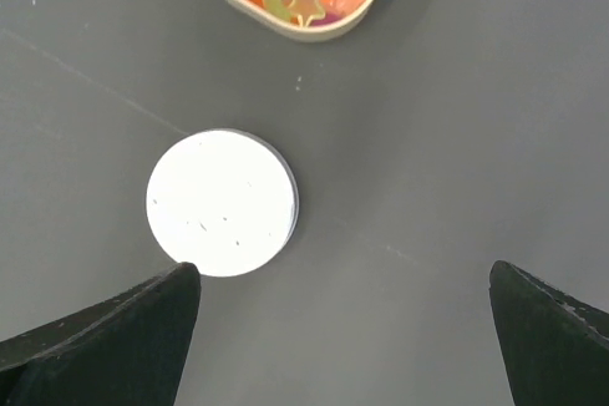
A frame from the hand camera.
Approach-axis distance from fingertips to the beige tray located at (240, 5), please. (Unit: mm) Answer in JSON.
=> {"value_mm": 155}
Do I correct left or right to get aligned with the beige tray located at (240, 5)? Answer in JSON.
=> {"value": "left"}
